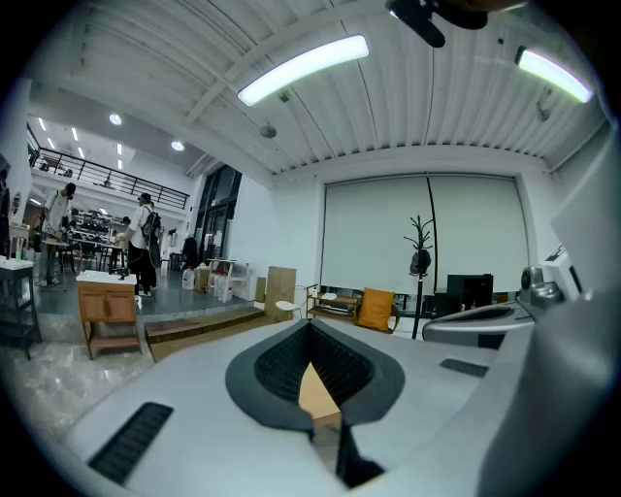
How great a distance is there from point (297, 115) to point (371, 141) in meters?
1.14

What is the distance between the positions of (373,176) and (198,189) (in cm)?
544.1

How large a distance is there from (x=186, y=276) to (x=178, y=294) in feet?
2.16

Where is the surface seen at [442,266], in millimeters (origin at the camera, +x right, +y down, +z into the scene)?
(1887, 257, 1641)

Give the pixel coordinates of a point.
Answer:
(311,328)

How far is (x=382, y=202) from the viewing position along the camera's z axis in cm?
215.2

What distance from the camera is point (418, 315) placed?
1.41 meters

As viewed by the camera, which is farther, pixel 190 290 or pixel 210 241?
pixel 210 241

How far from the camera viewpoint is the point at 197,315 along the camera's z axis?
1704 millimetres

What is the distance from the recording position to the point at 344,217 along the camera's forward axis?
7.950ft

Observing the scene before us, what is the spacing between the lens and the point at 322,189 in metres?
2.60

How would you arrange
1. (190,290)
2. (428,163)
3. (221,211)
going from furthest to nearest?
(221,211) → (190,290) → (428,163)

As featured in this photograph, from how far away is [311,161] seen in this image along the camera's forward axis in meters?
2.47

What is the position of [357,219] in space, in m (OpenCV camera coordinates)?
(0.791, -0.468, 2.314)

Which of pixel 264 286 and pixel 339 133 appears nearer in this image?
pixel 339 133

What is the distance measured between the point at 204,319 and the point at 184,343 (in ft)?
1.66

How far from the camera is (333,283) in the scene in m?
2.36

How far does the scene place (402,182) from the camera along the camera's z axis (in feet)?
6.67
